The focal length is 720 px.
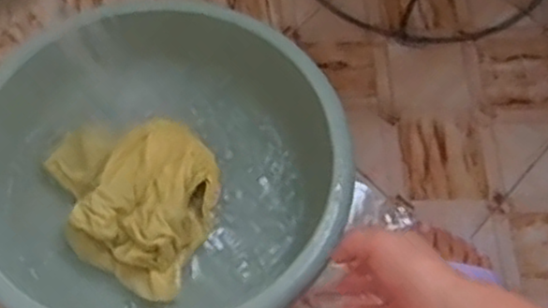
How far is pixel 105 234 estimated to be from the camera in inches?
24.92

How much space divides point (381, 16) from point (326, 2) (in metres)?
0.067

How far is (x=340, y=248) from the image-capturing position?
0.525 meters

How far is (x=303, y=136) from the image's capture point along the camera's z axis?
0.687 m

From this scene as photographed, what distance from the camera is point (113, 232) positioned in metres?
0.637

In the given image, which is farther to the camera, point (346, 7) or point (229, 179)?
point (346, 7)

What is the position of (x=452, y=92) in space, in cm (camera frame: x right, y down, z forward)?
(19.9, -6.9, 80.9)

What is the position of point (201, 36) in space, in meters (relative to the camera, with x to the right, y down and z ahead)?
(-0.070, -0.114, 0.689)

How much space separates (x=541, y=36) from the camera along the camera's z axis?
854mm

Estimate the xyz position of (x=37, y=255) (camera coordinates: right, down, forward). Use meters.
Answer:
(-0.216, 0.093, 0.647)

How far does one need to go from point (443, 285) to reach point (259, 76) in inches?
12.15

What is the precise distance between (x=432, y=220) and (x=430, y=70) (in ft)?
0.581

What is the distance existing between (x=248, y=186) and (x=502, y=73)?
33.3 cm

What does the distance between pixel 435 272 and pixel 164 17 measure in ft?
1.201

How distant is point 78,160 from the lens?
70.1 cm

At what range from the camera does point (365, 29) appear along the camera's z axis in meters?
0.842

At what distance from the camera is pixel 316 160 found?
2.240 feet

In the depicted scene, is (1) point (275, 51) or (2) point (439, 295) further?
(1) point (275, 51)

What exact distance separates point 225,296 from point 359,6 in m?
0.390

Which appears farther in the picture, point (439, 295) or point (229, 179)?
point (229, 179)

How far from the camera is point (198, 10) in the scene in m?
0.679

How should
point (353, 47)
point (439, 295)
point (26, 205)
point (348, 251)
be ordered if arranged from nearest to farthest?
1. point (439, 295)
2. point (348, 251)
3. point (26, 205)
4. point (353, 47)

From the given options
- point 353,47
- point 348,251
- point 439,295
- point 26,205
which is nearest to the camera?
point 439,295
